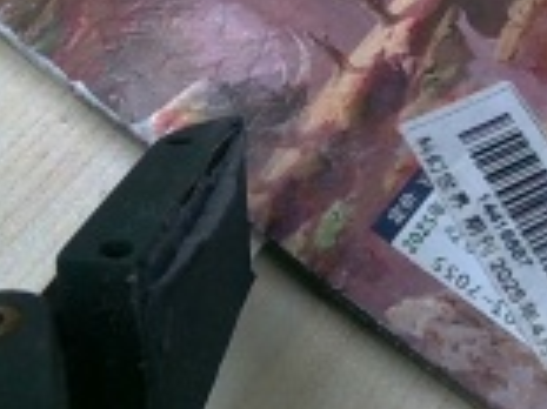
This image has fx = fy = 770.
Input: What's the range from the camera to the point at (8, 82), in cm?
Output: 12.8 centimetres
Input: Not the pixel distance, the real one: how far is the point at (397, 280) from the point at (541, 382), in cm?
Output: 2.4 centimetres
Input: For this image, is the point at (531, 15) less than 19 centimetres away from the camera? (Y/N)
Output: Y
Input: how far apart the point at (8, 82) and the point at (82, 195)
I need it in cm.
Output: 2.4 centimetres
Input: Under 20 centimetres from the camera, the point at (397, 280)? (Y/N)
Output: Y
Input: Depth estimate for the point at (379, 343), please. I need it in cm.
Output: 10.6 centimetres
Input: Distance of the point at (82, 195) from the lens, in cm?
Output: 11.9 centimetres
